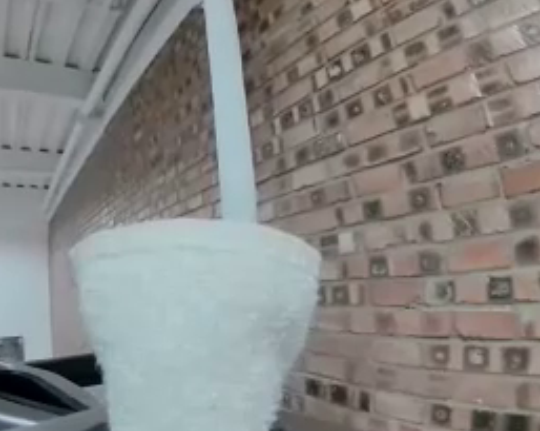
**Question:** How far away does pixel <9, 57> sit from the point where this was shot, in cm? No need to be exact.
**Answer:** 162

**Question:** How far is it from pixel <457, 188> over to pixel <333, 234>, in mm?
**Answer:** 296

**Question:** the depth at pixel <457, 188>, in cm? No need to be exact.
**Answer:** 59

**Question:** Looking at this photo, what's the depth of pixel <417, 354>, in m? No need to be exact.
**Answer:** 0.60

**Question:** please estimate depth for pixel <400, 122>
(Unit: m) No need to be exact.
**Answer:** 0.68

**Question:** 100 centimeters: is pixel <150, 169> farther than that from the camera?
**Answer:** Yes

